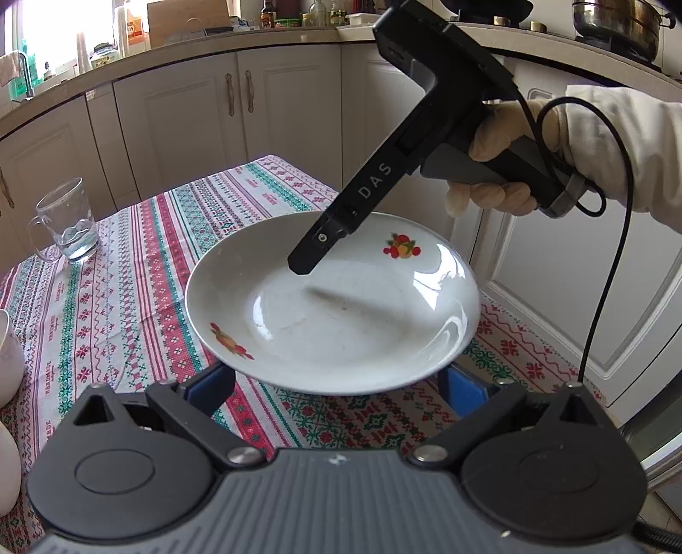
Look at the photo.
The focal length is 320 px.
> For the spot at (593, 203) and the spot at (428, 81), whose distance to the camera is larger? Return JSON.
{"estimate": "spot at (593, 203)"}
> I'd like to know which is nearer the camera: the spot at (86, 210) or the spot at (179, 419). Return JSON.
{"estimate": "spot at (179, 419)"}
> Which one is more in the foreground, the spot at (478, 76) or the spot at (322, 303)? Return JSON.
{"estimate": "spot at (478, 76)"}
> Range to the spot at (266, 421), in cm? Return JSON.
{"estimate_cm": 18.7}
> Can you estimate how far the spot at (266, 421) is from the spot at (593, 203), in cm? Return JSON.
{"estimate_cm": 68.6}
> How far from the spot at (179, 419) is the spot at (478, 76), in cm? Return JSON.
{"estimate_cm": 19.7}
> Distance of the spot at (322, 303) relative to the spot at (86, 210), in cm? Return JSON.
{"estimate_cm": 36.4}
